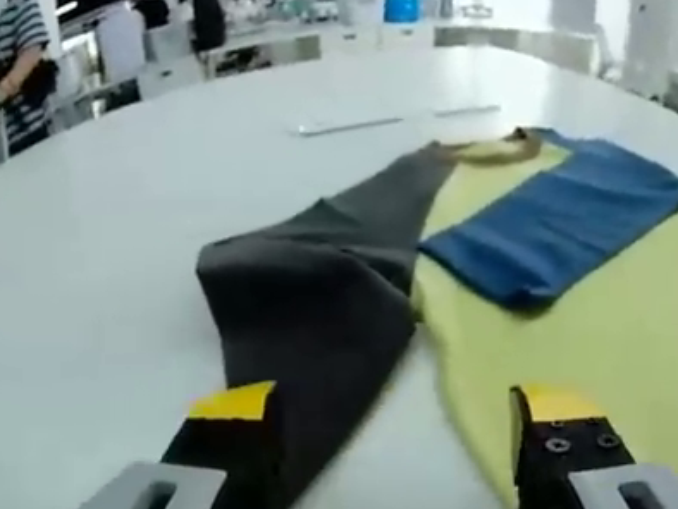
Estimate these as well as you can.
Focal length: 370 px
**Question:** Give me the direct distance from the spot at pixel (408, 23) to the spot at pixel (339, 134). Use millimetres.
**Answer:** Roughly 2275 mm

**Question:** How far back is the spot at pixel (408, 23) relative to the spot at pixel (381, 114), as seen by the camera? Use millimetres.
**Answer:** Roughly 1653 mm

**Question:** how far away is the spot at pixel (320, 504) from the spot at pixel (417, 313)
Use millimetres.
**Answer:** Roughly 108 mm

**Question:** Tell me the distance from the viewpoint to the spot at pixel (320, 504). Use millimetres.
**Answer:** Roughly 124 mm

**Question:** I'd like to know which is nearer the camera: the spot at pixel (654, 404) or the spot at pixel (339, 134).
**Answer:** The spot at pixel (654, 404)

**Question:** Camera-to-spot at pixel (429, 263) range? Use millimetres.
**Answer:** Roughly 211 mm

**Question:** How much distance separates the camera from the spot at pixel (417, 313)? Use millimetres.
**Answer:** Roughly 186 mm

